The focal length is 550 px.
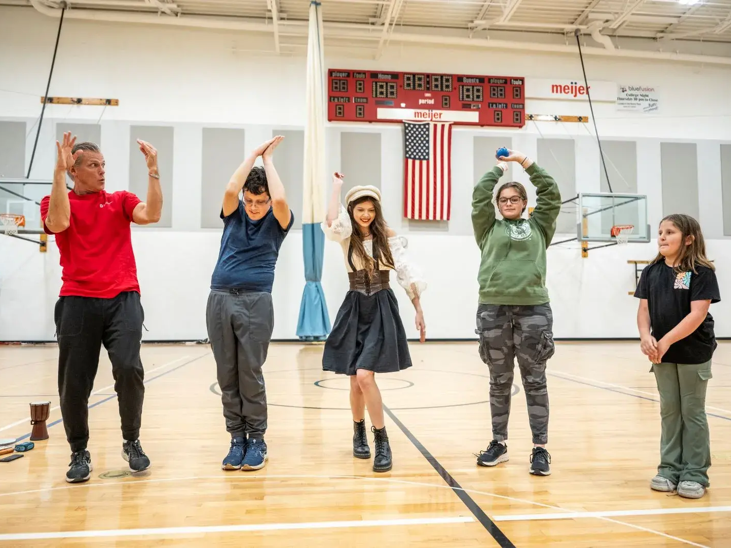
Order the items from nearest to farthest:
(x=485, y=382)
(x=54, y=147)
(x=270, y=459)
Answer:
(x=270, y=459)
(x=485, y=382)
(x=54, y=147)

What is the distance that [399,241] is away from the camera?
2940mm

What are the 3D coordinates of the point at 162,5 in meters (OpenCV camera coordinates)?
(-3.88, -5.12, 10.32)

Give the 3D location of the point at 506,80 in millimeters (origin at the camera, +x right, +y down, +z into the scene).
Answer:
(2949, -4054, 11545)

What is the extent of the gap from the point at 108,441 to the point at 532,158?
401 inches

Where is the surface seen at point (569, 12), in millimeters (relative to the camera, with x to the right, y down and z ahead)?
(4163, -5341, 11249)

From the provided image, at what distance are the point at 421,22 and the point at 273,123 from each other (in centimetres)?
380

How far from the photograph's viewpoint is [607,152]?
38.8ft

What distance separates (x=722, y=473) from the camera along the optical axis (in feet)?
8.57

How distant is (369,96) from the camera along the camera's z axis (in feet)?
36.8

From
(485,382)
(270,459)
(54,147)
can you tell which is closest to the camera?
(270,459)

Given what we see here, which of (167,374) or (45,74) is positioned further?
(45,74)

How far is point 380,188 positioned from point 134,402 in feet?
29.4

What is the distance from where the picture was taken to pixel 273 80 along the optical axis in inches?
438

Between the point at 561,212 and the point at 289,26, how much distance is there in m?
6.69

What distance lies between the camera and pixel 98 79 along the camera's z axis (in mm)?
10619

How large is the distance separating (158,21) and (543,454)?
11020 millimetres

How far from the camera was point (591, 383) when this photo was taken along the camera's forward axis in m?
5.66

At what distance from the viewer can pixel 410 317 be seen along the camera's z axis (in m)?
11.4

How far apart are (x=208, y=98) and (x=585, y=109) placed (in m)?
7.91

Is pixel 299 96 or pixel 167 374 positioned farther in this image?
pixel 299 96

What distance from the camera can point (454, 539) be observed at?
1.84 meters

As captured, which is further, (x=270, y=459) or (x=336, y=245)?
(x=336, y=245)
